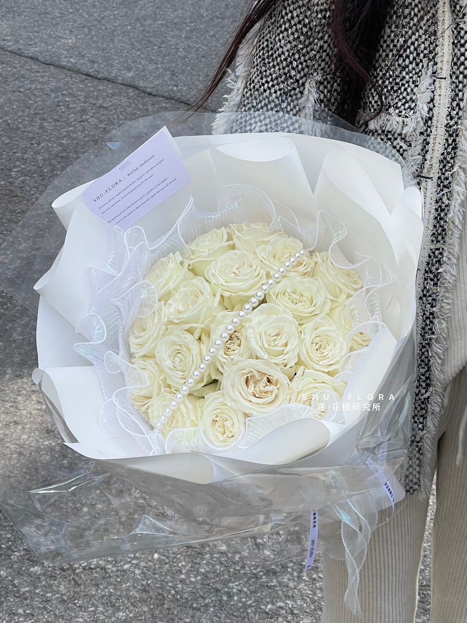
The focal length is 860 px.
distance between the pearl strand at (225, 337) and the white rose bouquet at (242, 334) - 0.02 m
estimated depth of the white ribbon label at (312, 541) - 0.98 m
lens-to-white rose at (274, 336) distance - 0.89 m
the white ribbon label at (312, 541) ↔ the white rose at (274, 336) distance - 0.25 m
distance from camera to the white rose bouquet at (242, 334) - 0.91 m
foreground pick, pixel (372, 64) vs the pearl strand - the pearl strand
